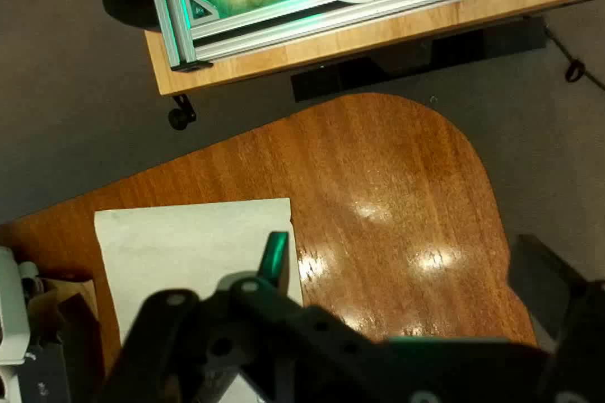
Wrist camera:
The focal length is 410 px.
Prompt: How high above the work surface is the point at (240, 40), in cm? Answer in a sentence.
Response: Relative to the work surface, the height of the point at (240, 40) is 1.8 cm.

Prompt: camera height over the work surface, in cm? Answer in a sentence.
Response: The lens's height over the work surface is 45.6 cm.

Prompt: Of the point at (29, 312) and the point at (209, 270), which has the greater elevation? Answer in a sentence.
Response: The one that's higher is the point at (29, 312).

